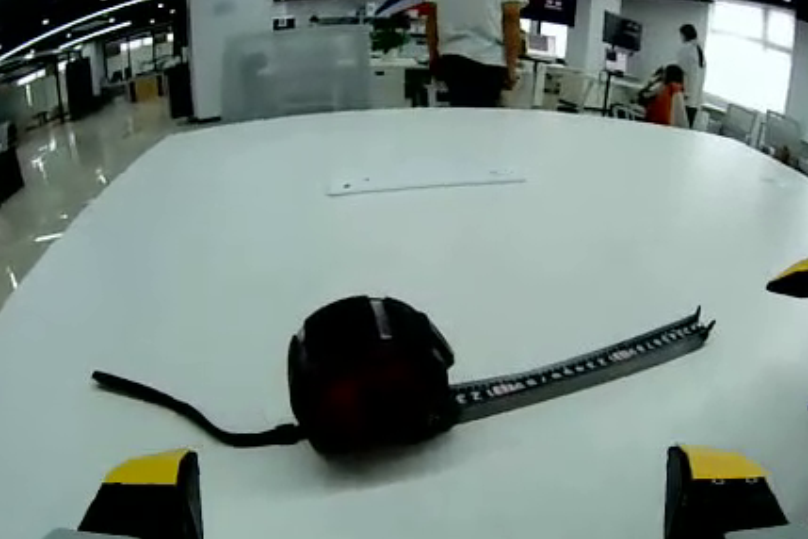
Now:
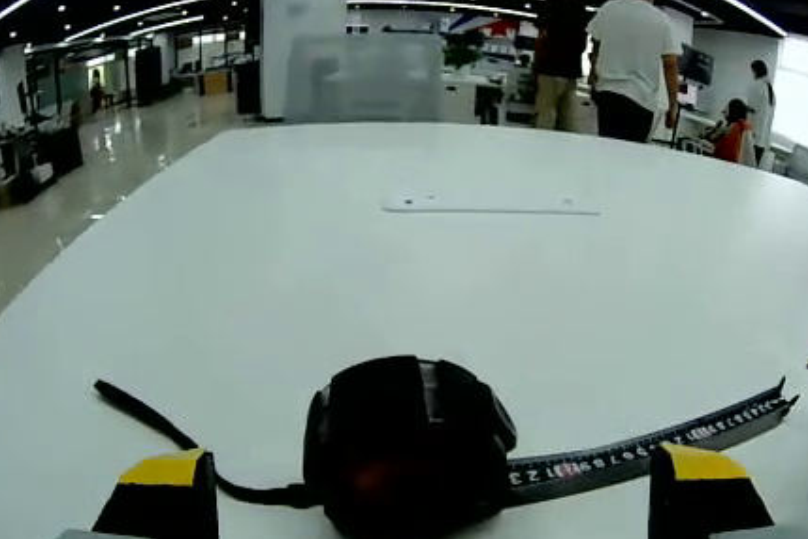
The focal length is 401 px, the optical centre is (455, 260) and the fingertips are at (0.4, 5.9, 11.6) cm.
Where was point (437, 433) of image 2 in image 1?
[389, 348]
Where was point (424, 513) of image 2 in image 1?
[391, 429]
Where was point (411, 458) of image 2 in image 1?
[376, 372]
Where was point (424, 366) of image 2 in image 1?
[374, 302]
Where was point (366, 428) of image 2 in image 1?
[335, 352]
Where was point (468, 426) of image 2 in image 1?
[412, 344]
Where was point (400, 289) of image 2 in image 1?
[348, 258]
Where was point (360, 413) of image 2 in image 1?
[329, 342]
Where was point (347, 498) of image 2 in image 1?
[327, 419]
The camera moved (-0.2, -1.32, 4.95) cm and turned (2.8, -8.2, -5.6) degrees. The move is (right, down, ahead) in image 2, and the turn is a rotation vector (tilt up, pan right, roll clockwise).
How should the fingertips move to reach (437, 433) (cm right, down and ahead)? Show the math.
In image 1: (389, 348)
Lens distortion: too large to triangulate
Depth by eye ≈ 13.6 cm
Right of the camera ≈ -0.7 cm
Down from the camera ≈ 6.3 cm
From the fingertips = (right, down, depth) - fingertips = (-0.7, 6.3, 13.6) - (0.4, 5.9, 11.6) = (-1.1, 0.4, 2.0) cm
Would closing now pinch that exact spot? no
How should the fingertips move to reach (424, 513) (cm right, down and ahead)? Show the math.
In image 1: (391, 429)
Lens distortion: too large to triangulate
Depth by eye ≈ 15.4 cm
Right of the camera ≈ -1.4 cm
Down from the camera ≈ 11.4 cm
From the fingertips = (right, down, depth) - fingertips = (-1.4, 11.4, 15.4) - (0.4, 5.9, 11.6) = (-1.8, 5.5, 3.8) cm
Would closing now pinch that exact spot? no
